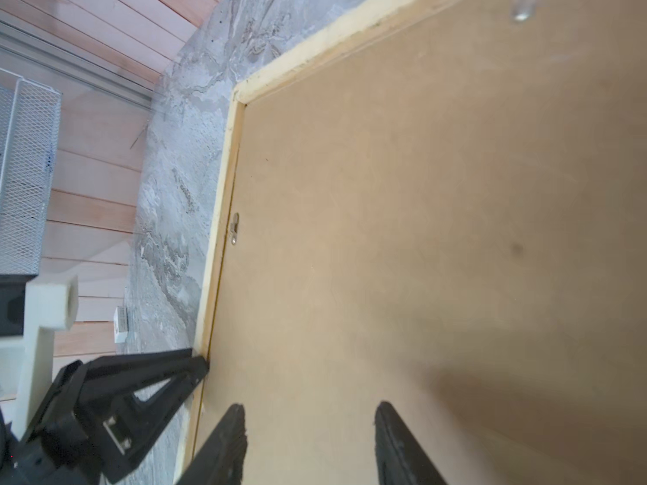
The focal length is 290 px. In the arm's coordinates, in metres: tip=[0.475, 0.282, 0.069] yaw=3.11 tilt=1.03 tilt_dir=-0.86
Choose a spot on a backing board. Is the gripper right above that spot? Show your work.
Backing board: pixel (453, 225)
Where the gripper would land: (377, 398)
Gap right in the image ~ 0.038 m
Gap up in the image ~ 0.060 m
Image right, in the arm's axes = (cos(yaw), sin(yaw)) = (cos(3.11), sin(3.11)) = (-1.000, 0.032)
Image up, in the arm's axes = (-sin(yaw), cos(yaw)) = (-0.032, -1.000)
Move = gap right * image right + gap up * image up = 0.038 * (-1.000, 0.032) + 0.060 * (-0.032, -1.000) = (-0.040, -0.059) m
Target = tip + move = (0.475, 0.282) + (-0.040, -0.059) = (0.435, 0.223) m
Distance to move = sqrt((-0.040)**2 + (-0.059)**2) = 0.071 m
Lined up (within 0.02 m)? 0.071 >= 0.02, so no
